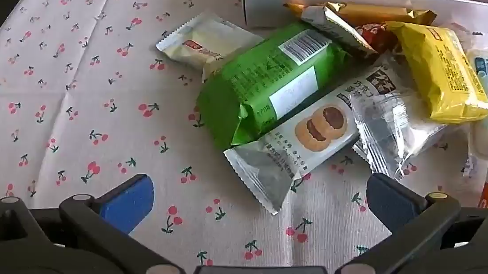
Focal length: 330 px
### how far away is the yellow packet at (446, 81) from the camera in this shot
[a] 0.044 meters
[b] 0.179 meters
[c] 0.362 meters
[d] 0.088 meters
b

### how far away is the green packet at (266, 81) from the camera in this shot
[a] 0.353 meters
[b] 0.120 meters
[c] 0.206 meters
c

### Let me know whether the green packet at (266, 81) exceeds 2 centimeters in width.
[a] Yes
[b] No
a

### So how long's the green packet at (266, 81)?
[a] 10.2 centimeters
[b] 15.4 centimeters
a

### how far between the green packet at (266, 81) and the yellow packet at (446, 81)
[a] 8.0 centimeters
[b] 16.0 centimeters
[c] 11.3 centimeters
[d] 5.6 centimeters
c

